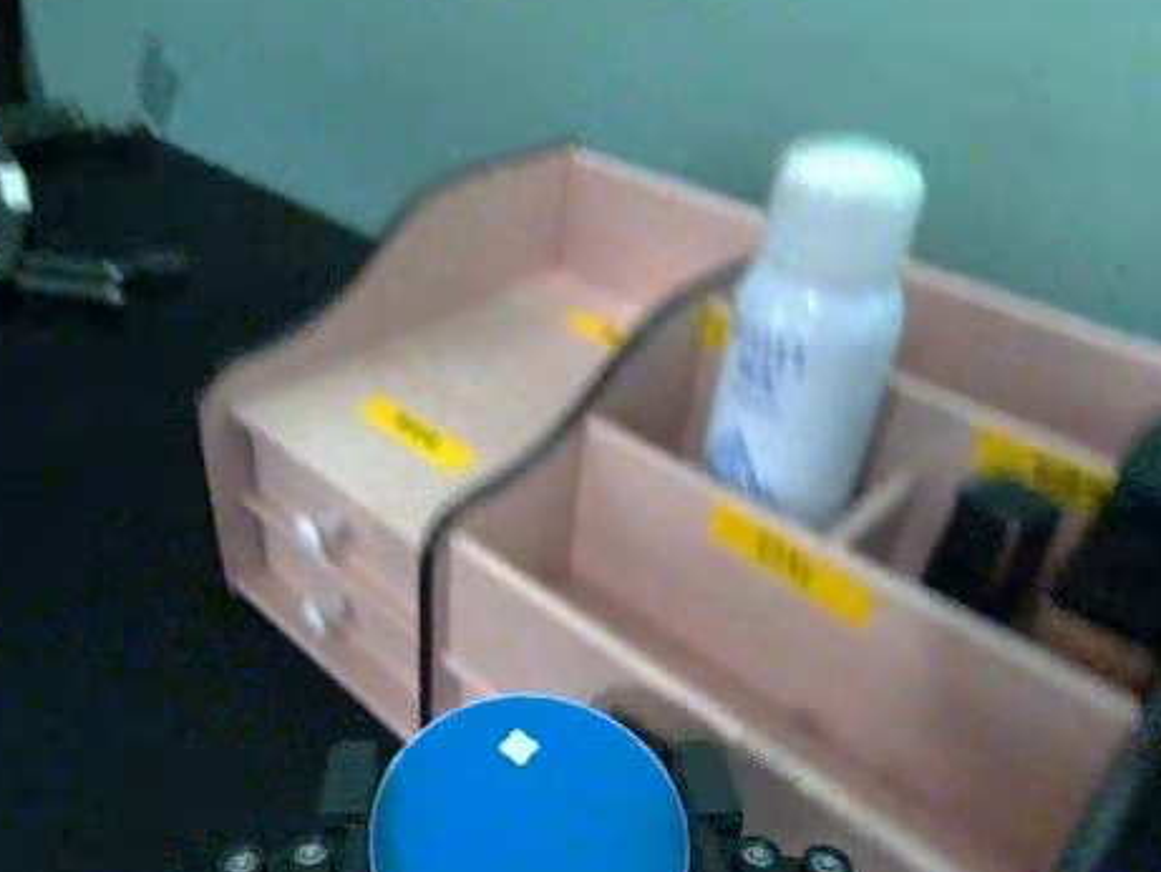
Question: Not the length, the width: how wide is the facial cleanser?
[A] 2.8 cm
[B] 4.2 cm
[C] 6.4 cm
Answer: B

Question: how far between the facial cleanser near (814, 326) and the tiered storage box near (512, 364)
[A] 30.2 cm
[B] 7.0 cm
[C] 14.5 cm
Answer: C

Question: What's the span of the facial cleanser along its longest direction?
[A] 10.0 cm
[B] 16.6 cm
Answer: A

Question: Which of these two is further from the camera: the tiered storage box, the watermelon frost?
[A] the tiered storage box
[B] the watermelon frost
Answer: A

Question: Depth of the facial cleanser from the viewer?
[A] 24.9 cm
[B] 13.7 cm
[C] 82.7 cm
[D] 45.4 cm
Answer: A

